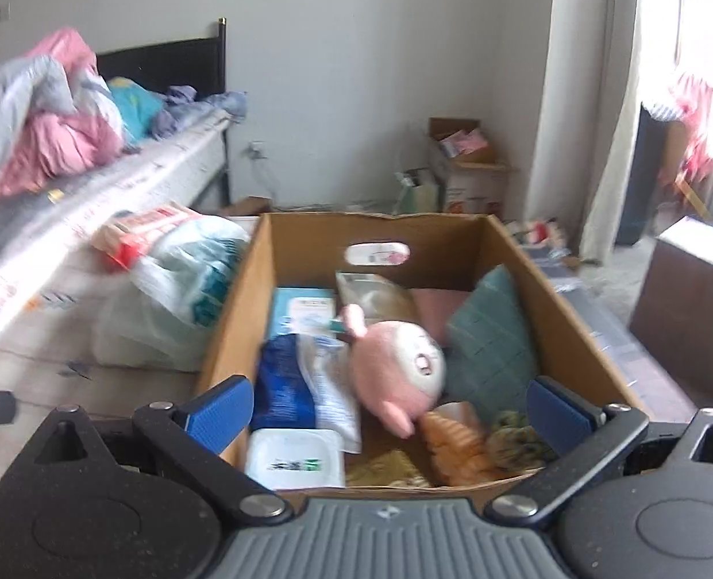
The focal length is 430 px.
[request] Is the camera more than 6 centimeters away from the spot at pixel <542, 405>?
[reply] Yes.
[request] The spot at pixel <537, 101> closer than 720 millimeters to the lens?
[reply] No.
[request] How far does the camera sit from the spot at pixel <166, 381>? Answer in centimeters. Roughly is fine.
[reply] Roughly 42 centimeters.
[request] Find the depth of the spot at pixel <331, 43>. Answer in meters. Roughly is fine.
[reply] Approximately 1.80 meters.
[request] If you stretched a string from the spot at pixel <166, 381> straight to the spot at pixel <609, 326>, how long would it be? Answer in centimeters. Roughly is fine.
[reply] About 62 centimeters, straight-line.
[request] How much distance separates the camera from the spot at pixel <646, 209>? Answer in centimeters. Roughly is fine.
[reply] Close to 174 centimeters.
